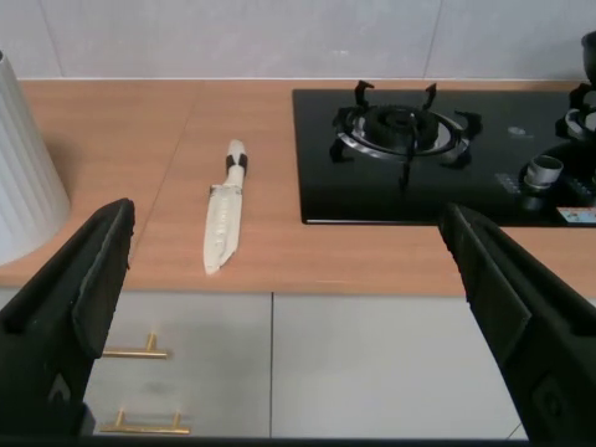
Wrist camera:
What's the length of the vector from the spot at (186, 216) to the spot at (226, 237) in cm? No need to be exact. About 6 centimetres.
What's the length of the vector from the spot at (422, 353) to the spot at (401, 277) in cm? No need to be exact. About 17 centimetres.
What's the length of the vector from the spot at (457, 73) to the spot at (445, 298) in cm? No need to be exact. About 62 centimetres.
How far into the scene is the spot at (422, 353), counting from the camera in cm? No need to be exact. About 54 centimetres.
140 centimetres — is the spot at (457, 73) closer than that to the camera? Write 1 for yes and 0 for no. 1
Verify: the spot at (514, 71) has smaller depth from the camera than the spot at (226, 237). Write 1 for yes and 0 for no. 0
